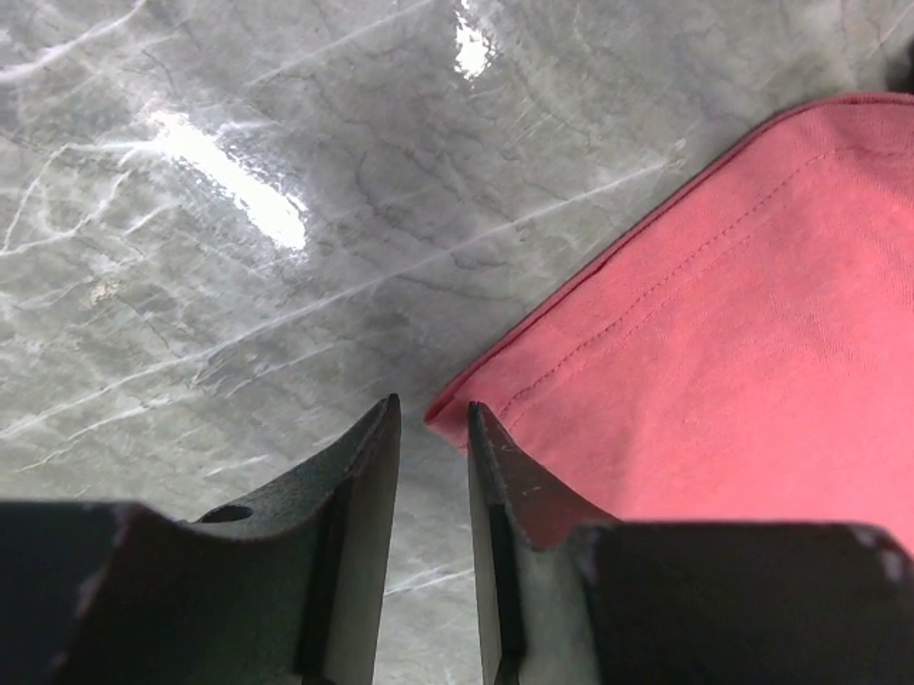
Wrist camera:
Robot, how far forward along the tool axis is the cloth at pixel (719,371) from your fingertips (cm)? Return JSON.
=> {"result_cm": 1.9}
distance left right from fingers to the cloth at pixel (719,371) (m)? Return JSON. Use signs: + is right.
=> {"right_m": 0.084}
